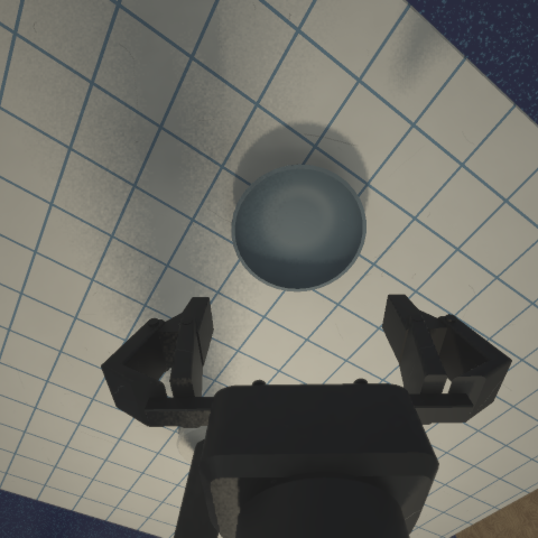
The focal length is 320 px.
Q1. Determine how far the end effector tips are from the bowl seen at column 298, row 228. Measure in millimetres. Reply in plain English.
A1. Distance from the fingertips to the bowl seen at column 298, row 228: 132 mm.

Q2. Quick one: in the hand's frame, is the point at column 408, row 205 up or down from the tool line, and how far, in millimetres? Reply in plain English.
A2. Measured in the wrist cam image, the point at column 408, row 205's vertical distance from the end effector's aim line is 14 mm up.

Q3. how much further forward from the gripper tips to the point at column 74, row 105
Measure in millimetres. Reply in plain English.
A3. Counting only the direction the gripper points, the point at column 74, row 105 is ahead of the jaw tips by 139 mm.

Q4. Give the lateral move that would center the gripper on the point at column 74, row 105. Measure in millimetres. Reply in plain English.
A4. The TCP must translate sideways to align with the point at column 74, row 105, by 165 mm left.

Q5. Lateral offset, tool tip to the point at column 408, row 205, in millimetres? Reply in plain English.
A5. The horizontal offset in the image from the tool tip to the point at column 408, row 205 is 104 mm right.

